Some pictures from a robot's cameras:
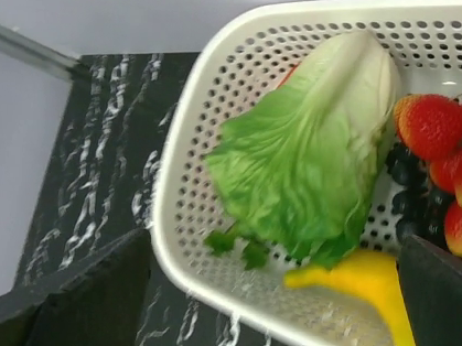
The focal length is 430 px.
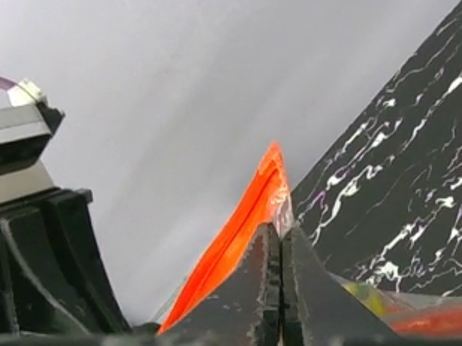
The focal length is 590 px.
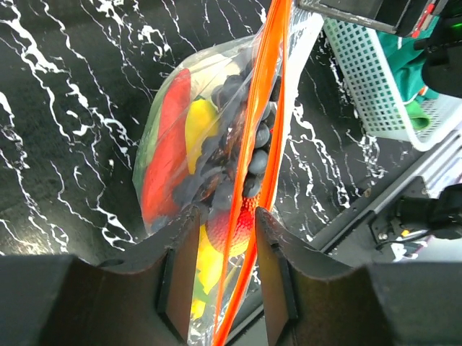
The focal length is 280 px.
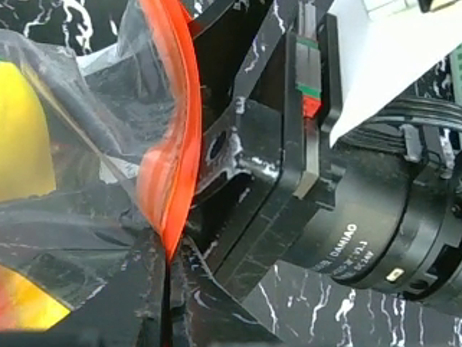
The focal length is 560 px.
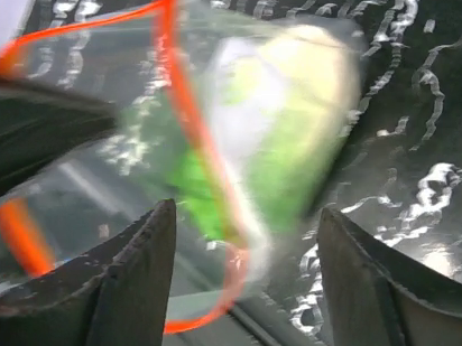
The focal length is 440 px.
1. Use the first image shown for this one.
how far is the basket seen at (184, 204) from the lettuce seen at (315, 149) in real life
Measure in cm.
15.1
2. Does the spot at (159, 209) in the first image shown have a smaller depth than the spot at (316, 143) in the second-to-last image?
Nope.
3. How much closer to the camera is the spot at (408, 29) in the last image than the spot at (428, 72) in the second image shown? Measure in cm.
24.5
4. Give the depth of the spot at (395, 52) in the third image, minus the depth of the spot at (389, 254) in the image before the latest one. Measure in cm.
25.1
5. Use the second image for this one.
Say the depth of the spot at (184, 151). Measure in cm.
79.4
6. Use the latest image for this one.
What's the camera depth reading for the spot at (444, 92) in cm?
34.9
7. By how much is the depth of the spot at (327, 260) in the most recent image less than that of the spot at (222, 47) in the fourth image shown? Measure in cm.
6.7
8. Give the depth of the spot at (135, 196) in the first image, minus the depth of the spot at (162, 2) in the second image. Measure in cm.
-15.0
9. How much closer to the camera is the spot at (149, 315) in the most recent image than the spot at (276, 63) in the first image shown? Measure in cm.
29.4
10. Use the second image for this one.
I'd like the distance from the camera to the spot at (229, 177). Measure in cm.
81.7
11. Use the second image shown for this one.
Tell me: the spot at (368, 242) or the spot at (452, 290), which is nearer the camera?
spot at (452, 290)
